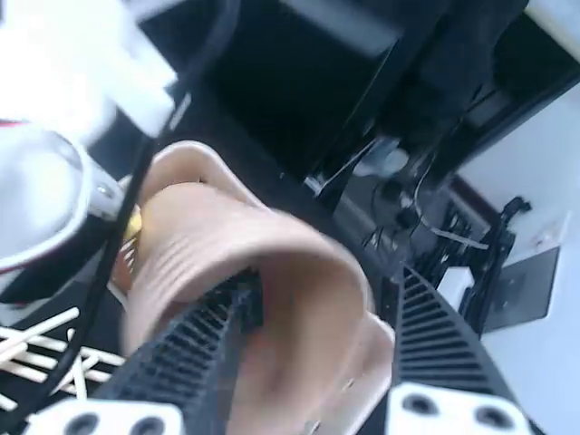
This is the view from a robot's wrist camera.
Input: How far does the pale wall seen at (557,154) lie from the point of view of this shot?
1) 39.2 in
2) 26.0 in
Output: 1)
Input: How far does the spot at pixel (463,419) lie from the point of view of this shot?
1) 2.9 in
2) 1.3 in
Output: 1)
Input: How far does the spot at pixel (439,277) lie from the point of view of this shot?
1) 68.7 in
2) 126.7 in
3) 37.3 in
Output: 3)
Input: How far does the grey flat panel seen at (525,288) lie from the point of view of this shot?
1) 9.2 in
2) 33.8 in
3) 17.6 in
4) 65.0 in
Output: 2)
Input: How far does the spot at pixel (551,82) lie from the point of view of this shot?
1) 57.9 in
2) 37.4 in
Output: 2)
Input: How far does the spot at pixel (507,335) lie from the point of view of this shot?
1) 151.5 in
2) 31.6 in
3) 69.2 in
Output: 2)
